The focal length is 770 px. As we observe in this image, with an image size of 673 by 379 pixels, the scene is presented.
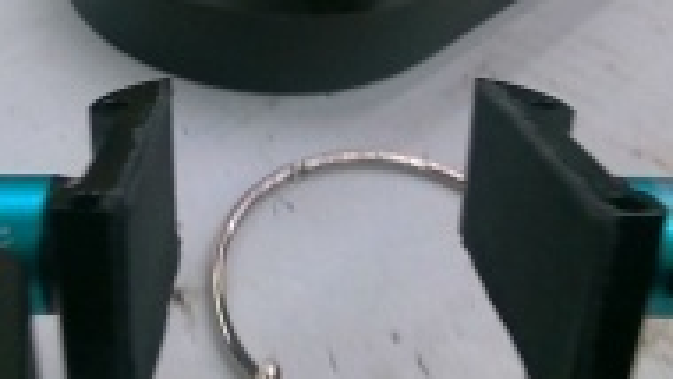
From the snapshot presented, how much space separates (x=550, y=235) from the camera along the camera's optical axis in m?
0.09

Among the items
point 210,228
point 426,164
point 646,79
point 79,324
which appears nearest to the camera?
point 79,324

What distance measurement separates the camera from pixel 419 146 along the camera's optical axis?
0.765 ft

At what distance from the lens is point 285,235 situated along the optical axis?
203mm

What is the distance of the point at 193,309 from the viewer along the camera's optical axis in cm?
18.3

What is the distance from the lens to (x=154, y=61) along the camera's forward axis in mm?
235

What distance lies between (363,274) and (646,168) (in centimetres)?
10.0

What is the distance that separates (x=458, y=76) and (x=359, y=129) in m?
0.05

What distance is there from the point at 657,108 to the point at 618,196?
0.654 ft

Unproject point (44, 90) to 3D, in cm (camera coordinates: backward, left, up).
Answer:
(-22.4, 8.9, 3.0)

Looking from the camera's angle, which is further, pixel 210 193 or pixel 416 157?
pixel 416 157

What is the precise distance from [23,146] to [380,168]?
0.10 meters

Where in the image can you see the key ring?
(338, 242)

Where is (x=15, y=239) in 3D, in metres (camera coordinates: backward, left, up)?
(-0.076, 0.033, -0.005)

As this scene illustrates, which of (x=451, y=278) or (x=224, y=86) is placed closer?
(x=451, y=278)

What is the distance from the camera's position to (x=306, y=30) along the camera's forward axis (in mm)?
221

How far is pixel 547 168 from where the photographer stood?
3.50 inches

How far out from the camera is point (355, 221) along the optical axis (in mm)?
210
